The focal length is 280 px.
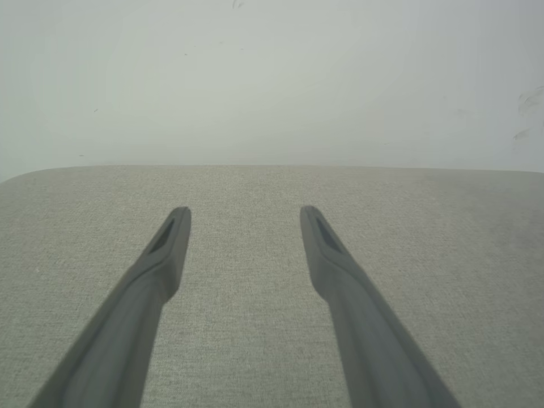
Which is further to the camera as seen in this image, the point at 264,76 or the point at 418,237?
the point at 264,76

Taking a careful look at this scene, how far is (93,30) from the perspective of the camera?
509 mm

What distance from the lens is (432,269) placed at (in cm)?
28.9

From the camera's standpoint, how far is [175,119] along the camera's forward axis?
62.3cm

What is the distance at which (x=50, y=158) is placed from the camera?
65.3 centimetres

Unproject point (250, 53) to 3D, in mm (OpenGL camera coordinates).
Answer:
(-44, 314, -563)

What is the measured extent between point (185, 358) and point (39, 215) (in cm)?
27.6

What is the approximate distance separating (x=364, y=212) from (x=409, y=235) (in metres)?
0.060

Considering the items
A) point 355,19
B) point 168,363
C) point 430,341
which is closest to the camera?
point 168,363

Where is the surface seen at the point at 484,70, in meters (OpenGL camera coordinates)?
(0.489, 0.307, -0.635)

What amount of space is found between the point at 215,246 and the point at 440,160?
70.3 centimetres

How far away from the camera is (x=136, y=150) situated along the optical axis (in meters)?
0.658

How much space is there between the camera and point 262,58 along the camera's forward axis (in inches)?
22.46

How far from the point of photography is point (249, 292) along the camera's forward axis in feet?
0.818

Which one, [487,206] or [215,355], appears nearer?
[215,355]

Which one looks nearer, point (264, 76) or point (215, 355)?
point (215, 355)

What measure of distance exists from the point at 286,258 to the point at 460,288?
0.549 ft

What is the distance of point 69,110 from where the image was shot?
23.30 inches

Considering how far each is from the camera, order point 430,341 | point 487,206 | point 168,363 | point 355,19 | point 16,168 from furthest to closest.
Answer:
point 16,168 > point 355,19 > point 487,206 > point 430,341 > point 168,363

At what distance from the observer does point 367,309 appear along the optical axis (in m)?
0.066

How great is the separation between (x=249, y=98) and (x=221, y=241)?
0.417 m

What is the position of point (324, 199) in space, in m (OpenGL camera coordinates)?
(0.072, 0.007, -0.387)
